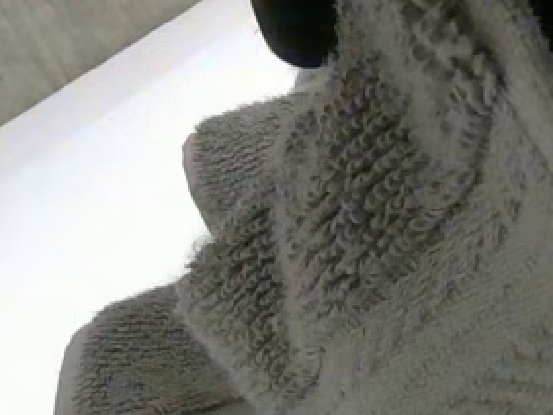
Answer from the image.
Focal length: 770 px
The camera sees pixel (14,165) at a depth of 62 cm.
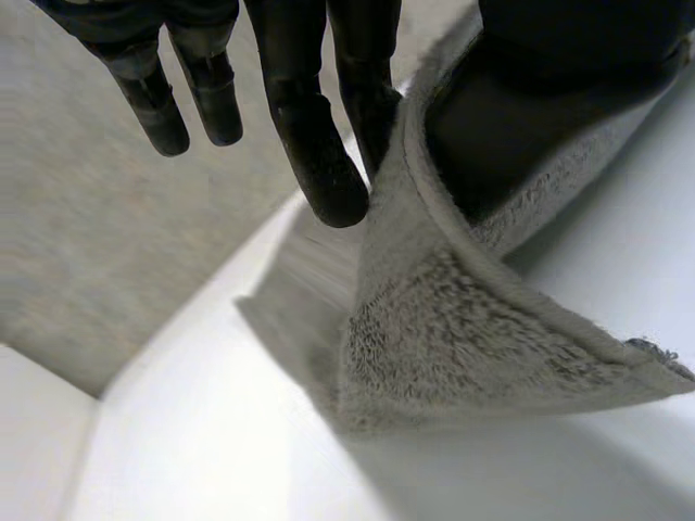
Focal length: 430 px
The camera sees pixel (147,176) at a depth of 61 cm.
